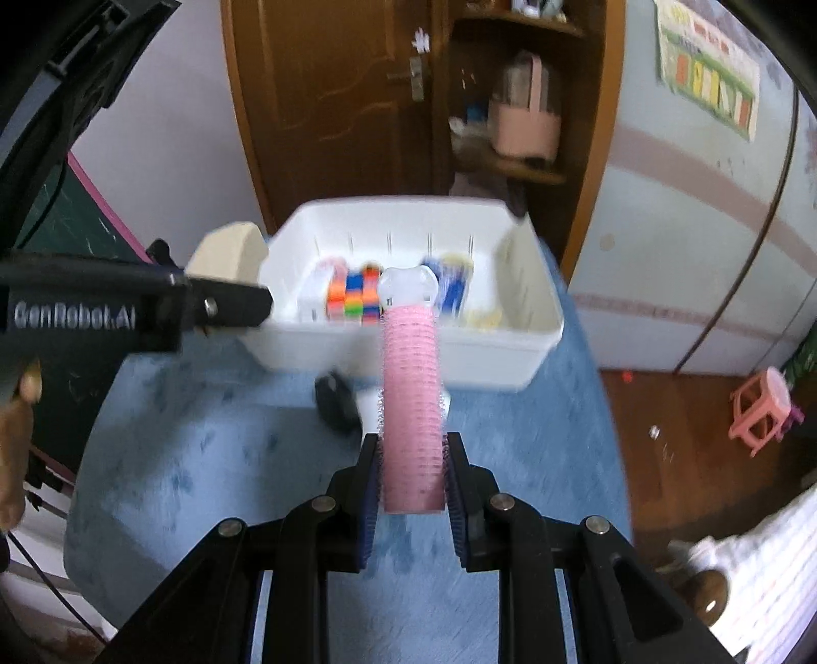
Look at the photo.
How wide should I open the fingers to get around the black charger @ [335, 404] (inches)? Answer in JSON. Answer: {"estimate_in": 1.3}
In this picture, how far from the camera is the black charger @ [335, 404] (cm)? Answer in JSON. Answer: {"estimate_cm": 23.8}
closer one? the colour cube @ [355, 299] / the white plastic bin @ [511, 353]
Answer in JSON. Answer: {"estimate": "white plastic bin"}
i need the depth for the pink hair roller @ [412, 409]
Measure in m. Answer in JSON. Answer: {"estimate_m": 0.112}
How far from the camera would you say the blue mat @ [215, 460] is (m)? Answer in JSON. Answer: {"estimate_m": 0.252}
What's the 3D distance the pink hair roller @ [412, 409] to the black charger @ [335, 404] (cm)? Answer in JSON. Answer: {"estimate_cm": 14.0}
